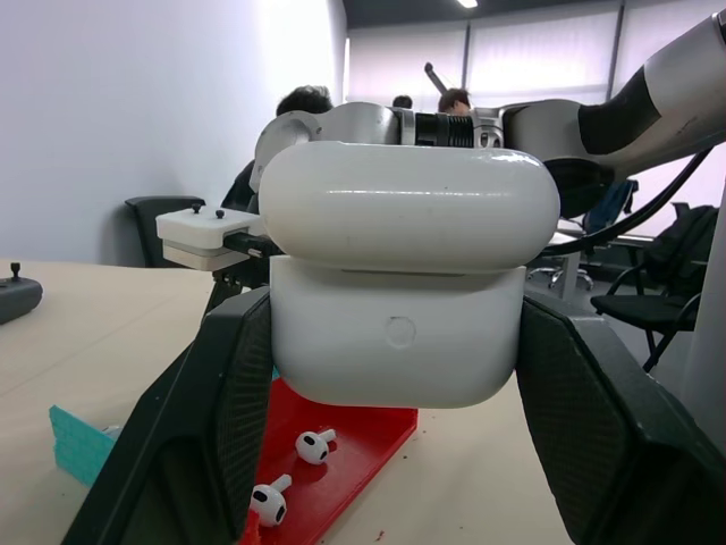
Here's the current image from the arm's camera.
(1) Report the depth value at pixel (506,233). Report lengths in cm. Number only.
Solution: 7.6
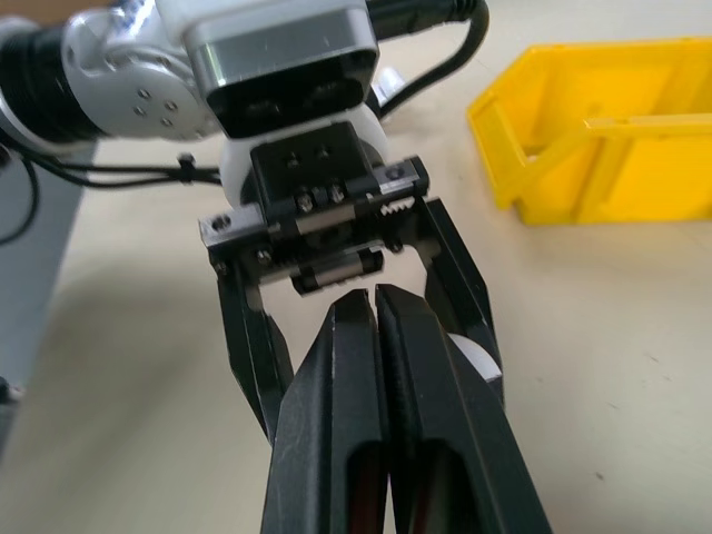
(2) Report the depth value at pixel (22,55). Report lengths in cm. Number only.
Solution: 19.0
